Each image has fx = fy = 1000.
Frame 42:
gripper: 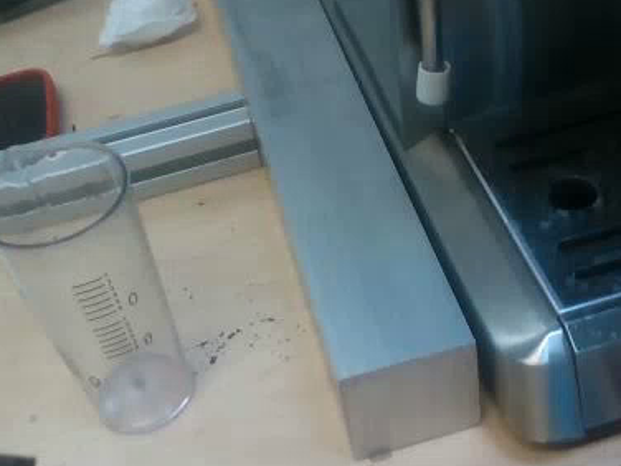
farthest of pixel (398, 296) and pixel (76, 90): pixel (76, 90)
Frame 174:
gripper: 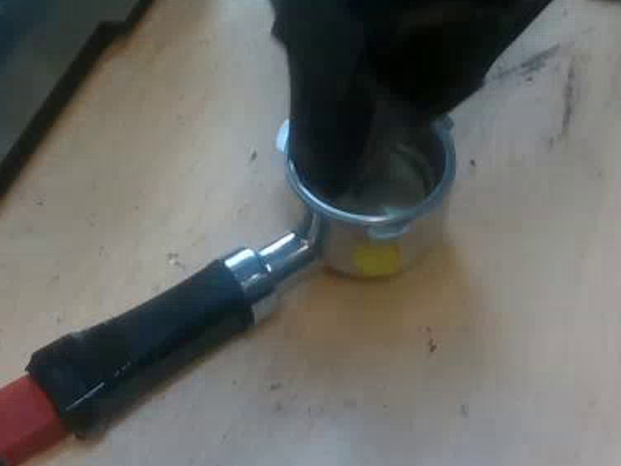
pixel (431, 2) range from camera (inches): 10
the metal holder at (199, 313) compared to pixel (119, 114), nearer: metal holder at (199, 313)
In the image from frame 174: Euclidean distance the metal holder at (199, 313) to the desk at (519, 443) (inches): 5
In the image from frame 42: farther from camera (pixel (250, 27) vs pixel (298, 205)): pixel (250, 27)
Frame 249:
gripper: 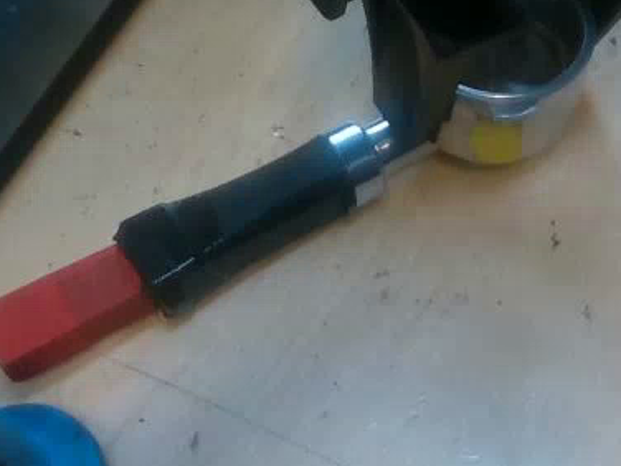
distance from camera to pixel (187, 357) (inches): 12
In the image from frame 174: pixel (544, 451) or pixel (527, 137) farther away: pixel (527, 137)
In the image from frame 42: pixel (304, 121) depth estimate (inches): 18
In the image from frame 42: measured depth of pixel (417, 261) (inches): 15
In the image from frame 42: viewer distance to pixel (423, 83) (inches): 16
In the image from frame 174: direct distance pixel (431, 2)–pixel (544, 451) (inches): 6
